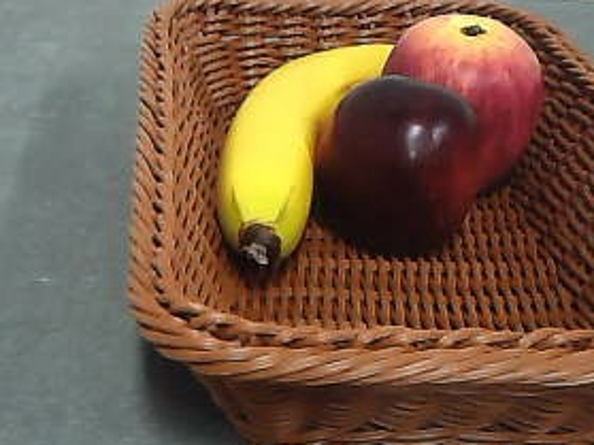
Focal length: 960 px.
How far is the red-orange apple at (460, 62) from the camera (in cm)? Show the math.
Physical size ≈ 6.8 cm
Endpoints: (424, 20), (527, 141)
Apparent size = √((527 − 424)² + (141 − 20)²) = 159 px
Depth = focal length × physical size / apparent size = 960 × 6.8 / 159 = 41.1 cm
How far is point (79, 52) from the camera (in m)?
0.59
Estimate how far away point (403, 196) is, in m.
0.36
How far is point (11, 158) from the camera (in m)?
0.47
